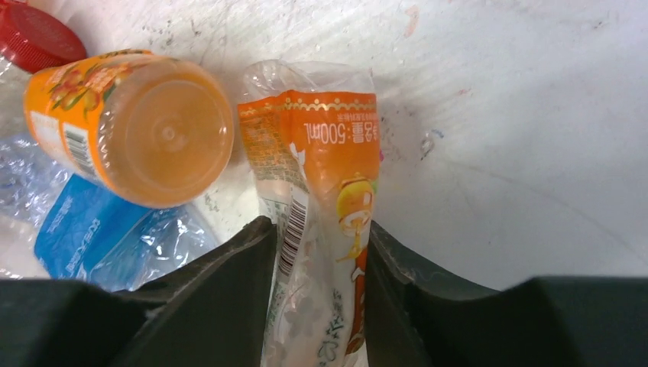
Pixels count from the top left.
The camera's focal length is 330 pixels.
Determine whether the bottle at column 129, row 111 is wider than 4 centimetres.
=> Yes
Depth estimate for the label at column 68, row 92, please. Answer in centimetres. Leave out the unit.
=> 12.5
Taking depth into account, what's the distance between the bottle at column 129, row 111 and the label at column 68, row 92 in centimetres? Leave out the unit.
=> 3.0
